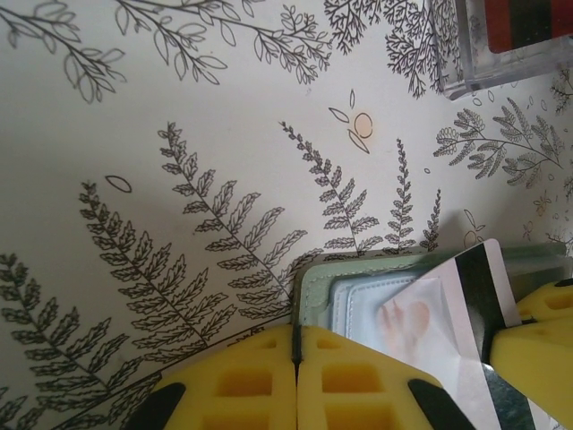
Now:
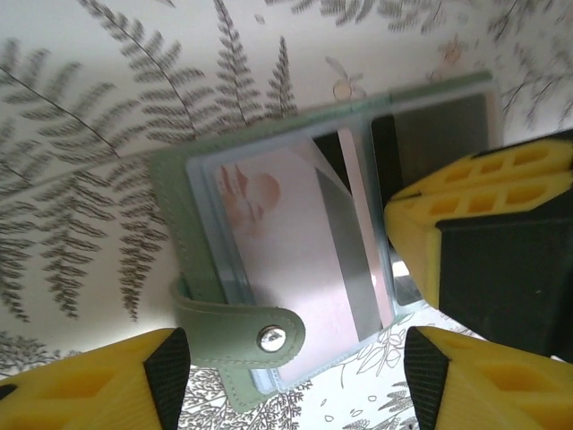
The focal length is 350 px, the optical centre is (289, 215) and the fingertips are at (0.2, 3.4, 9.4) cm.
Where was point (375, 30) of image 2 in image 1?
[499, 184]
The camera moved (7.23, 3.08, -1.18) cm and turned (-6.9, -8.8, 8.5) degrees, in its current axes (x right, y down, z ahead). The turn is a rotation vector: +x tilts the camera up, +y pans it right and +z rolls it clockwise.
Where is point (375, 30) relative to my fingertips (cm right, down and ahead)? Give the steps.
Match in image 1: (499, 184)
Lens distortion: small
Without the rotation = (499, 184) rotated by (6.9, 8.8, -8.5) degrees = (575, 95)
Disparity in x = 575 - 375 = 200 px
Pixels from centre = 575 - 289 = 286 px
Depth = (focal length * move right - pixels from centre * move ahead) / disparity = (350 * 7.23 - 286 * (-1.18)) / 200 = (2530.5 - (-337.48)) / 200 = 2867.98 / 200 = 14.3 cm
Right of the camera ≈ 3.6 cm
Down from the camera ≈ -7.7 cm
From the fingertips = (right, down, depth) - fingertips = (3.6, -7.7, 14.3) - (0.2, 3.4, 9.4) = (3.4, -11.1, 4.9) cm
Between the fingers? no
